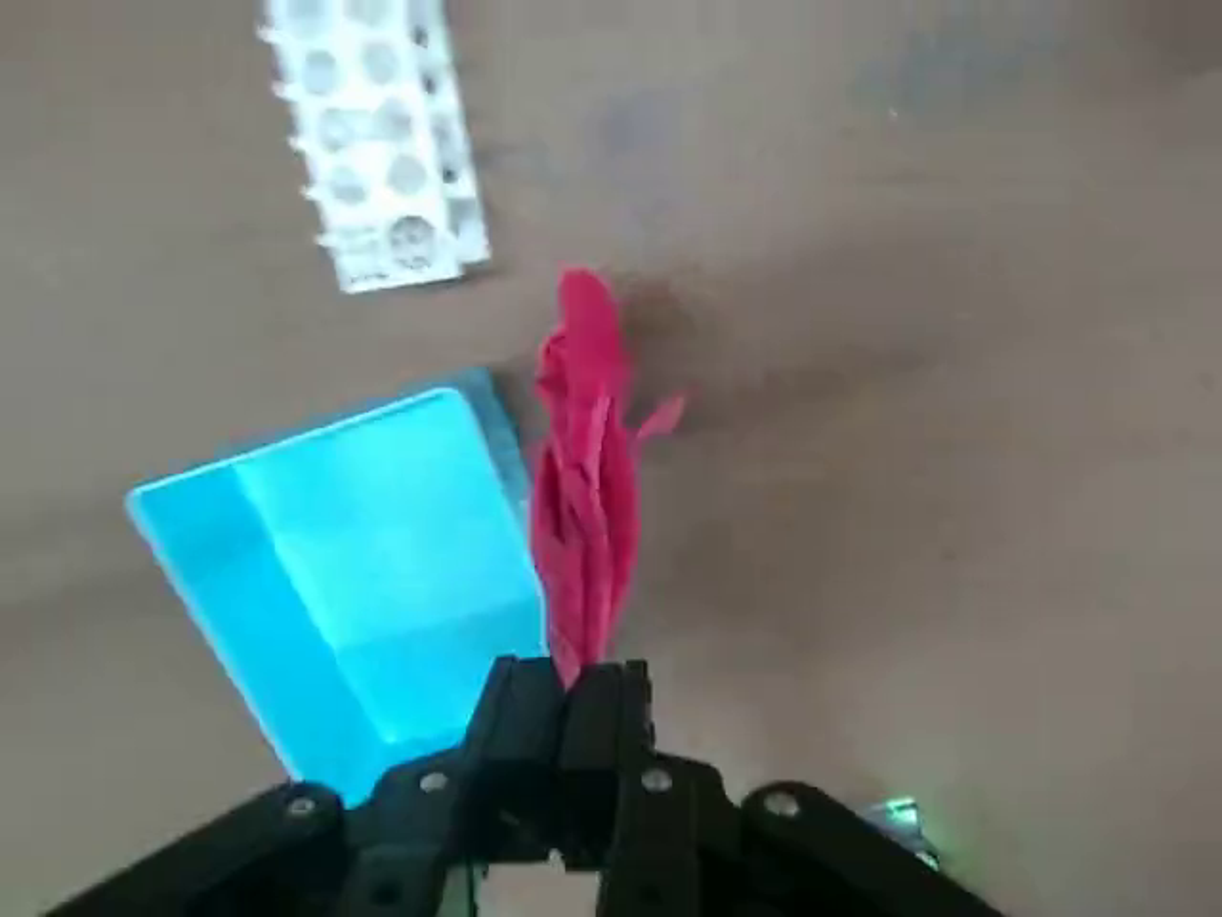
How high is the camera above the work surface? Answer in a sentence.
The camera is 52.8 cm above the work surface.
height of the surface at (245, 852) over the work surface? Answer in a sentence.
Relative to the work surface, the height of the surface at (245, 852) is 46.4 cm.
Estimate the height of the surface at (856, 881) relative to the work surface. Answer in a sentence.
The surface at (856, 881) is 46.5 cm above the work surface.
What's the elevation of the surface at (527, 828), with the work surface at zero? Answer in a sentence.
Relative to the work surface, the height of the surface at (527, 828) is 44.2 cm.
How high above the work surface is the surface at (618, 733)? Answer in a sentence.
Relative to the work surface, the height of the surface at (618, 733) is 43.4 cm.
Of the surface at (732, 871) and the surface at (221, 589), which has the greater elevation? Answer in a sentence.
Of the surface at (732, 871) and the surface at (221, 589), the surface at (732, 871) is higher.
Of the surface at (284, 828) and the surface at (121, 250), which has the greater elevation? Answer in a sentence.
Of the surface at (284, 828) and the surface at (121, 250), the surface at (284, 828) is higher.
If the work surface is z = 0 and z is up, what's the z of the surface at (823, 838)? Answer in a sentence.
Relative to the work surface, the height of the surface at (823, 838) is 45.8 cm.
